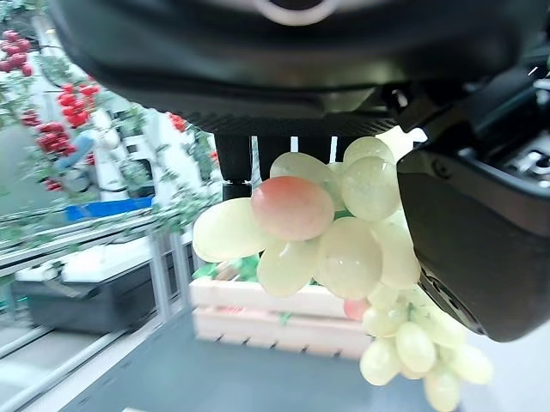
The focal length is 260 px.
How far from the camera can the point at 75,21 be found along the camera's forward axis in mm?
42

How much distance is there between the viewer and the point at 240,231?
0.092m

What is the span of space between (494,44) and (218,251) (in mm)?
89

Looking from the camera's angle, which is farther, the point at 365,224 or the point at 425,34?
the point at 365,224

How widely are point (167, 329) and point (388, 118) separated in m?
0.766

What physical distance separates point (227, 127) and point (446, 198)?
0.221 ft

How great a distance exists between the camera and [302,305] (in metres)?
0.545

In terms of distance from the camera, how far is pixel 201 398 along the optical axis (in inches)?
17.70

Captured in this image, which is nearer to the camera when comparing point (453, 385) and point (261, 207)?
point (261, 207)

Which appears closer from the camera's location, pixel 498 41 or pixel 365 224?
pixel 498 41

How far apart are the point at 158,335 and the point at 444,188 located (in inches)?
29.70

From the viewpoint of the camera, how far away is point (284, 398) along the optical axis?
433 mm

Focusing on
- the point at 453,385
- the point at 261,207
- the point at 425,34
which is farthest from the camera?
the point at 453,385

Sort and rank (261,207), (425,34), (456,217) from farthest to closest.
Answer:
(261,207), (456,217), (425,34)

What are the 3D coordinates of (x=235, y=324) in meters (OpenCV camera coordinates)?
(-0.125, 0.258, 0.611)

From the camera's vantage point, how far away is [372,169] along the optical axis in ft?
0.301

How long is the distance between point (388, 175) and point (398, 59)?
4.8 centimetres

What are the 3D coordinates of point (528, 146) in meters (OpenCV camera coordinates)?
(0.048, -0.014, 0.052)

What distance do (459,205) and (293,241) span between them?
4.9cm

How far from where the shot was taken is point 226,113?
61 mm

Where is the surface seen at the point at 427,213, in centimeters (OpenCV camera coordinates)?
(3.8, 0.0, 7.1)

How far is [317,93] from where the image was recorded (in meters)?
0.054

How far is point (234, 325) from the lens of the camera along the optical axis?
0.611 meters
